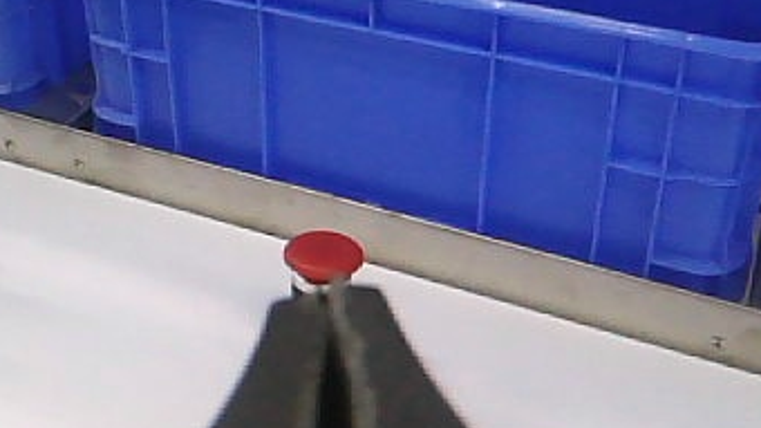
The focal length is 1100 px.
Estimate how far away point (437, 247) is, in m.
0.637
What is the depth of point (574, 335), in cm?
60.2
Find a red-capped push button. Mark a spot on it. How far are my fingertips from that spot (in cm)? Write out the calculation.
Where the fingertips would meet: at (337, 376), depth: about 11.7 cm
Red-capped push button: at (323, 256), depth: about 52.2 cm
Forward = object depth - fingertip depth = 52.2 - 11.7 = 40.5 cm
Right of the fingertips: about 0.4 cm
Down from the fingertips: about 5.5 cm
Straight-line distance = sqrt(forward^2 + right^2 + down^2) = sqrt(40.5^2 + 0.4^2 + 5.5^2) = 40.9 cm
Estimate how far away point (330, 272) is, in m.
0.514
